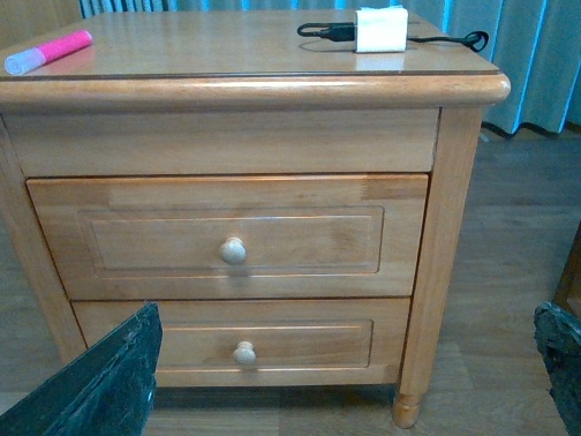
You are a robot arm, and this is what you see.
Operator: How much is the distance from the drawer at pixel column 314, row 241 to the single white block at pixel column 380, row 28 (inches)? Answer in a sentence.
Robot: Between the drawer at pixel column 314, row 241 and the single white block at pixel column 380, row 28, the distance is 8.3 inches.
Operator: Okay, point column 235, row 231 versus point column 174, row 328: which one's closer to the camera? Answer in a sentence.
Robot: Between point column 235, row 231 and point column 174, row 328, the one that comes first in depth is point column 235, row 231.
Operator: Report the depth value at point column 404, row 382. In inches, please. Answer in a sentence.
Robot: From the look of it, point column 404, row 382 is 22.6 inches from the camera.
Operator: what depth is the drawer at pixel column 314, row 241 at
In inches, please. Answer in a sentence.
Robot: The drawer at pixel column 314, row 241 is at a depth of 17.9 inches.
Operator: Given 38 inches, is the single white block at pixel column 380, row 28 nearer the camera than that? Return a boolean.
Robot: True
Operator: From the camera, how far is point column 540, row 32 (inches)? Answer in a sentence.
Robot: From the viewpoint of this photo, point column 540, row 32 is 53.0 inches away.
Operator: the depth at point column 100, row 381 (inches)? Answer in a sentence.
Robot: Measured from the camera, point column 100, row 381 is 3.0 inches away.
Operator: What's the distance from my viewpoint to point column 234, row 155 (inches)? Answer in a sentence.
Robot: In this image, the depth of point column 234, row 155 is roughly 16.1 inches.
